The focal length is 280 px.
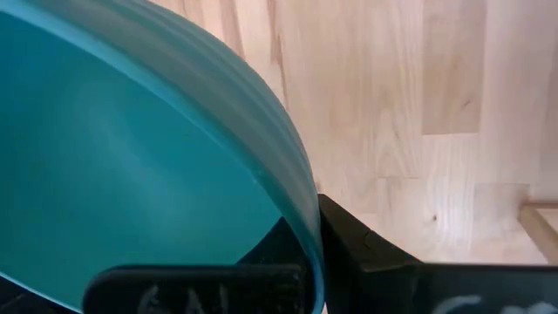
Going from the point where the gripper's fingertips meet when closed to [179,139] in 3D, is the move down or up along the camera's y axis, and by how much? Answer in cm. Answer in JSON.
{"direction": "up", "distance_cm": 2.7}

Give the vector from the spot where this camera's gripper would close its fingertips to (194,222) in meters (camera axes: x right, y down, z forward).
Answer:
(-0.053, 0.013, 0.029)

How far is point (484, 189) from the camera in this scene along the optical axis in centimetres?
27.1

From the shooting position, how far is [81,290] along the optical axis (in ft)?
0.424

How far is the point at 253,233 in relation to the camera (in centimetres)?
12.7

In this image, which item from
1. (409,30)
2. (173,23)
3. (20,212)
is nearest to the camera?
(173,23)

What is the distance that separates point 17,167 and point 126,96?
5.7 centimetres

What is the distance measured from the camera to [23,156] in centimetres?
11.8

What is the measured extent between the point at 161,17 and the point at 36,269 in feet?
0.421

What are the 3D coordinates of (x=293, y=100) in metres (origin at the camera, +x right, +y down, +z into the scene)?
(0.015, -0.065, 0.319)

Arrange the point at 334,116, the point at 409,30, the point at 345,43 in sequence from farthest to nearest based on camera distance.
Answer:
the point at 334,116 → the point at 345,43 → the point at 409,30

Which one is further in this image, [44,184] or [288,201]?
[44,184]

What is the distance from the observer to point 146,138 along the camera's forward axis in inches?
5.08

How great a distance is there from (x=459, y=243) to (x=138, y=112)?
32.6 centimetres

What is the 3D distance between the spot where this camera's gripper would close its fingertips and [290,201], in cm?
4.7

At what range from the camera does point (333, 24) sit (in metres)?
0.278

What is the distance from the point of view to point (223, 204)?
133 millimetres

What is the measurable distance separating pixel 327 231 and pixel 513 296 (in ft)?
0.151

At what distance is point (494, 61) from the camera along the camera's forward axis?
23.8cm

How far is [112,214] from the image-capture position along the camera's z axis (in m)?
0.138

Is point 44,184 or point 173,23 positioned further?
point 44,184

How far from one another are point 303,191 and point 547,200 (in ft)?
0.982

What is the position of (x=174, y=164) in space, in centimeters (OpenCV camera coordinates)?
(-5.0, 0.3, 13.3)

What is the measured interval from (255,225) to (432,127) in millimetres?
225

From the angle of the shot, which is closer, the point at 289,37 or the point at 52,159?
the point at 52,159

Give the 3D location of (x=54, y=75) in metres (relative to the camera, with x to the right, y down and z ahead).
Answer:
(-0.085, -0.031, 0.104)

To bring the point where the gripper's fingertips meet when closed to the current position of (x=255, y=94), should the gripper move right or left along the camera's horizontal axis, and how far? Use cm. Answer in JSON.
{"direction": "left", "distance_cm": 1.8}
